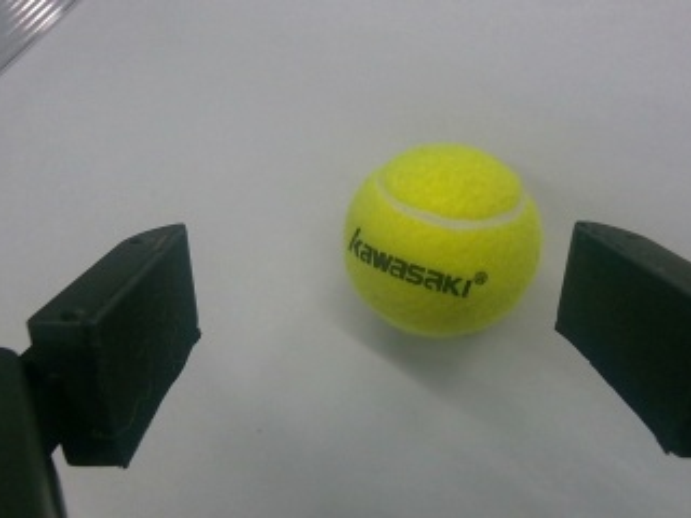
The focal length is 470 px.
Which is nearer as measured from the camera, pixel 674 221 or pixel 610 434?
pixel 610 434

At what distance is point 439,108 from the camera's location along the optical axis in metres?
0.230

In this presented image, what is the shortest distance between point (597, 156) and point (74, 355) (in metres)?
0.209

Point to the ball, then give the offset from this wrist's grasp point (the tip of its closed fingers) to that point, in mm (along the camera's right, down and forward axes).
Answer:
(443, 238), offset (19, -14, 22)

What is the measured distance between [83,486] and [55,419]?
0.149 meters

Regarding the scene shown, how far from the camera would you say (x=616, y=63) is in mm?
219

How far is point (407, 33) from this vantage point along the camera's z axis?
25.5 cm

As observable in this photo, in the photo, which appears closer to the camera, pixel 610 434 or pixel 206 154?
pixel 610 434

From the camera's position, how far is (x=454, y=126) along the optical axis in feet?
0.734

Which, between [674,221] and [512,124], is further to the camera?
[512,124]

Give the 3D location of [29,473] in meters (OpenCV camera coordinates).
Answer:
(-0.034, 0.023, 0.050)

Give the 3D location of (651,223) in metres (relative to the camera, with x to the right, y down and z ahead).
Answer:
(0.122, -0.014, 0.186)

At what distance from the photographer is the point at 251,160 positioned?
24.1 cm

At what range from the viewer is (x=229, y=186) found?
0.237 meters

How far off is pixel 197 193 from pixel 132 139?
0.207 ft

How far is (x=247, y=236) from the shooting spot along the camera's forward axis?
0.730 ft

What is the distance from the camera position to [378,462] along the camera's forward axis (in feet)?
0.556

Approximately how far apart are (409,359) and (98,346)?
0.133 m
